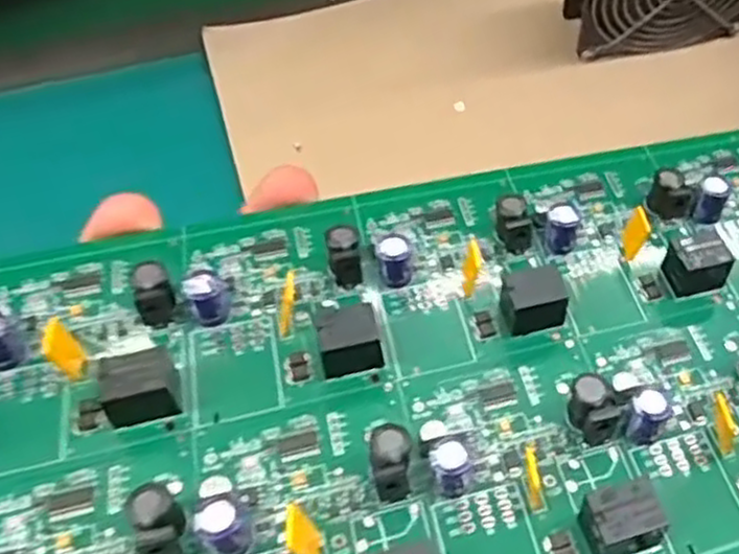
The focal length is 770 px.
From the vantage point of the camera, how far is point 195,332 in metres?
0.216

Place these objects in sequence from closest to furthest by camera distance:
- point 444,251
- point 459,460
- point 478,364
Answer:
point 459,460 → point 478,364 → point 444,251

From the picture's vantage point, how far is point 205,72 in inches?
19.84

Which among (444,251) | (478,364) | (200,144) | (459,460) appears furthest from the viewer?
(200,144)

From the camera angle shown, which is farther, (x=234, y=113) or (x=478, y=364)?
(x=234, y=113)

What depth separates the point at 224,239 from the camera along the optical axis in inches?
9.31

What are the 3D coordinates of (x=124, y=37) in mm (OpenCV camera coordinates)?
(-212, -217, 730)

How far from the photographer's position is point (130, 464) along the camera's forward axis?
0.196 m

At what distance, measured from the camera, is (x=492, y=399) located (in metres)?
0.196

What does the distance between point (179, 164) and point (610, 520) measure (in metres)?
0.376

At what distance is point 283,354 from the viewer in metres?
0.210

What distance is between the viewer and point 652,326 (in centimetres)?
20.4

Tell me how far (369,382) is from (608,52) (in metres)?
0.363

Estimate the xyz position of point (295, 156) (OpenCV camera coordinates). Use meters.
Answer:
(-0.041, -0.074, 0.478)

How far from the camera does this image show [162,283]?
212mm

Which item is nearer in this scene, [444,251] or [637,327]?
[637,327]

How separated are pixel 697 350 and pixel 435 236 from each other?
3.26 inches

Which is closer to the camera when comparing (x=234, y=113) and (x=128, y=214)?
(x=128, y=214)

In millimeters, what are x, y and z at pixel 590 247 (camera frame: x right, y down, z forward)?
(67, -9, 223)

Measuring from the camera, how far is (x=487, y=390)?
197mm

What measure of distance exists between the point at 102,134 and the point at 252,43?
0.105 meters

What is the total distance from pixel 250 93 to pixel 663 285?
337 mm
